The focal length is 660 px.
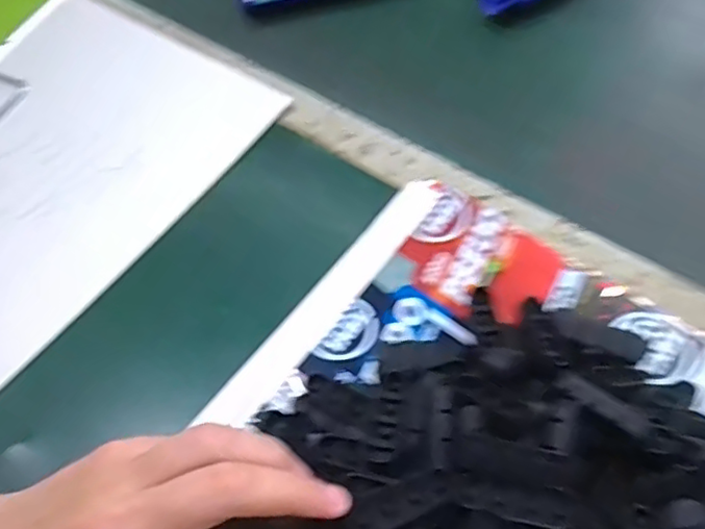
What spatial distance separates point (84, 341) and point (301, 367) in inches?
5.43

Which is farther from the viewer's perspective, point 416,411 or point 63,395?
point 63,395

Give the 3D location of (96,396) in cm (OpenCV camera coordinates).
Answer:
(-15.6, 8.0, 39.7)

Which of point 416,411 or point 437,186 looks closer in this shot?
point 416,411

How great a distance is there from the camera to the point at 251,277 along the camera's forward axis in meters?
0.446

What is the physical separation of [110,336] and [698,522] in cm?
32.7

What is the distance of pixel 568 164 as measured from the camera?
559 mm

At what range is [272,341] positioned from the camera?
1.300 ft

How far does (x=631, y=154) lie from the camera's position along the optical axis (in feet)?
1.839

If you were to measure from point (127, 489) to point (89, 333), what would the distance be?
0.175m

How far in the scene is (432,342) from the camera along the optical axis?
1.237 ft

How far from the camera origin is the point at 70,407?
1.275 ft

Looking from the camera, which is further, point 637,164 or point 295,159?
point 637,164

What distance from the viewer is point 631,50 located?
0.552m

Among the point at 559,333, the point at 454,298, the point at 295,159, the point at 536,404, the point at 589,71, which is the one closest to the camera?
the point at 536,404

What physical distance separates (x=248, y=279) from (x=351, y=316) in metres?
0.091

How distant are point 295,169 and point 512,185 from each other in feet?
0.654

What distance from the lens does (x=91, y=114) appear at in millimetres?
488

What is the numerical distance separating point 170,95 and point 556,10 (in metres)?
0.319

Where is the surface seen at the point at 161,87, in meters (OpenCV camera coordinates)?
(-0.142, -0.132, 0.490)

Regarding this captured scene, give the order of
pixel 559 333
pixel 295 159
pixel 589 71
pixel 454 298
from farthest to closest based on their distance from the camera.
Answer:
pixel 589 71, pixel 295 159, pixel 454 298, pixel 559 333

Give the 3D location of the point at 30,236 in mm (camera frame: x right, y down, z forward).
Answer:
(-223, -19, 452)

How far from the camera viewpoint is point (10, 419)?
37.3 cm
